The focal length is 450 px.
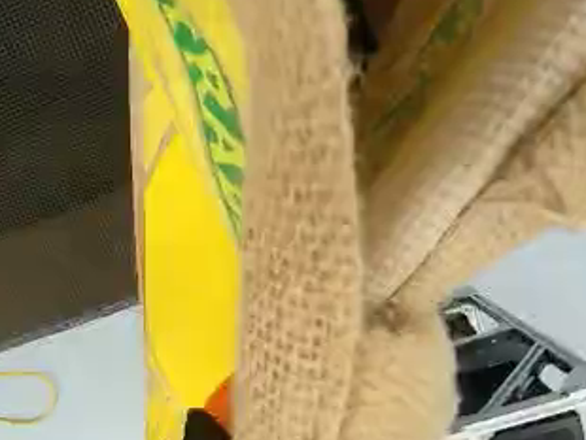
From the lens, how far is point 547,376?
0.680 meters

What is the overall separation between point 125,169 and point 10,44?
162 millimetres

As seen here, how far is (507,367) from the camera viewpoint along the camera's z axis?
768mm

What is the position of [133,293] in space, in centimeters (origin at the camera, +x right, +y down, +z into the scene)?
(-17.4, 8.0, 47.2)

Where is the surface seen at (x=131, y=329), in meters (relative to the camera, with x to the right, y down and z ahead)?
(-0.434, 0.291, 1.144)

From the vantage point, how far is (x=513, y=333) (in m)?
0.801

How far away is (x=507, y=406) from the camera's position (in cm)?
58.7

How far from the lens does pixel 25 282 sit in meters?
0.473

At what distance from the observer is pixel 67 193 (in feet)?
1.537

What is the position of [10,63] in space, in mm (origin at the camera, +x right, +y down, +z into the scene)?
(-282, -154, 464)

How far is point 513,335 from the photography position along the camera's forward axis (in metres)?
0.799

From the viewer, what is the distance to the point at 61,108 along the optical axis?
0.464 meters

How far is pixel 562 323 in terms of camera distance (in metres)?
1.128
